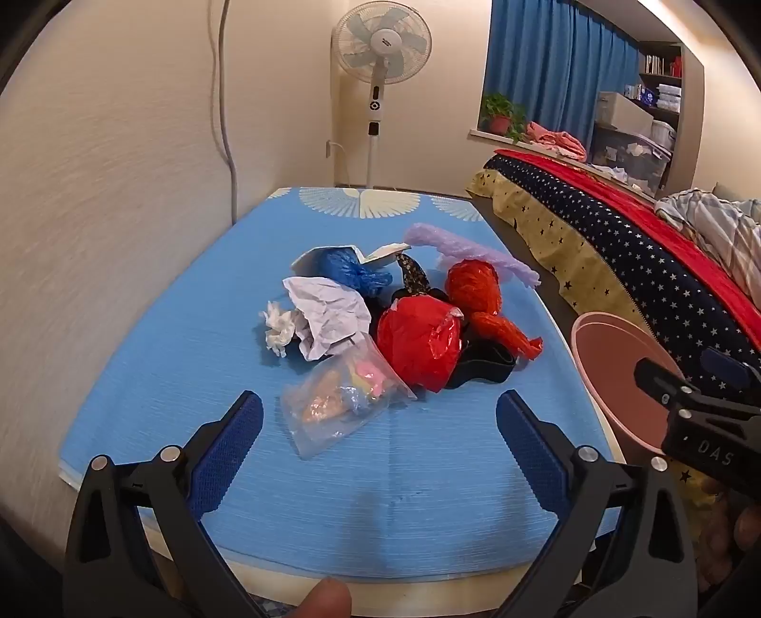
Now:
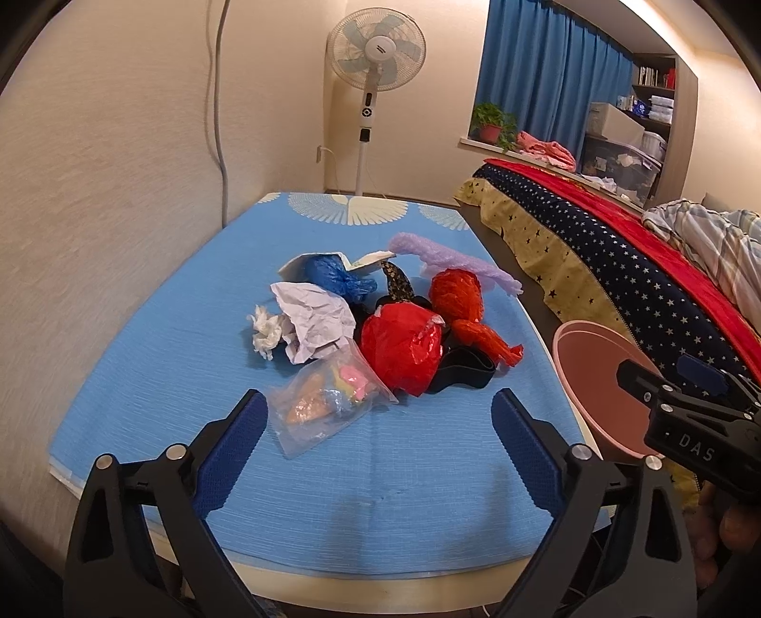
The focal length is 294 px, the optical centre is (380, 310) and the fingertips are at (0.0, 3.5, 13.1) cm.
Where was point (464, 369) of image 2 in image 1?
[484, 363]
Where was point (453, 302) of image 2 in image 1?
[471, 294]
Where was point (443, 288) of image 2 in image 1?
[461, 280]
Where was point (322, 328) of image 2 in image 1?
[337, 323]
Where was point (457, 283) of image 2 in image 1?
[475, 274]
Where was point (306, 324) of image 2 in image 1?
[320, 320]
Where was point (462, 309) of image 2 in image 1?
[480, 301]
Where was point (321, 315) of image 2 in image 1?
[336, 310]
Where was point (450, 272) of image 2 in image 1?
[467, 263]
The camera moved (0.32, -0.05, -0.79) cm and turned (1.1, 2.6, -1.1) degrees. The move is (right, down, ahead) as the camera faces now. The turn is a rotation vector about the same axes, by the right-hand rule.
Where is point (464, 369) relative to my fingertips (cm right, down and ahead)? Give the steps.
In image 1: (484, 363)
Lens distortion: small
With the camera's turn undone = (484, 363) rotated by (-1.1, -2.6, 1.1) degrees = (468, 370)
Parallax in x = 468 - 464 = 4 px, too small to triangulate
Estimated depth ≈ 24.2 cm
Right of the camera ≈ 7.2 cm
Down from the camera ≈ 5.0 cm
Offset = (right, down, depth) - fingertips = (7.2, 5.0, 24.2) - (0.0, 3.5, 13.1) = (7.2, 1.5, 11.1) cm
Would closing now pinch that exact spot? no
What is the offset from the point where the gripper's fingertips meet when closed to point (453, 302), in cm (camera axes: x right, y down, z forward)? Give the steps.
In image 1: (471, 294)
Lens distortion: small
With the camera's turn undone = (471, 294) rotated by (-1.1, -2.6, 1.1) degrees = (457, 301)
Parallax in x = 457 - 453 = 4 px, too small to triangulate
Estimated depth ≈ 27.3 cm
Right of the camera = (x - centre x) × depth / focal length = (453 - 380) × 27.3 / 294 = 6.8 cm
Down from the camera = (y - centre y) × depth / focal length = (302 - 310) × 27.3 / 294 = -0.7 cm
Offset = (right, down, depth) - fingertips = (6.8, -0.7, 27.3) - (0.0, 3.5, 13.1) = (6.8, -4.2, 14.2) cm
Would closing now pinch that exact spot? no
